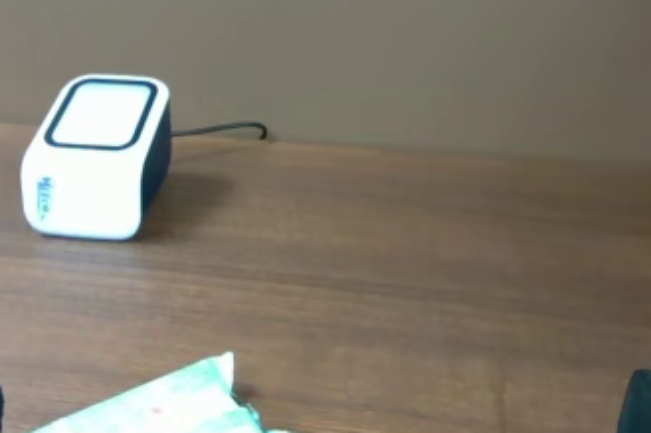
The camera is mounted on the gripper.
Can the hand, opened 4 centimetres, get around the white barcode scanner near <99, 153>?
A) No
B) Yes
A)
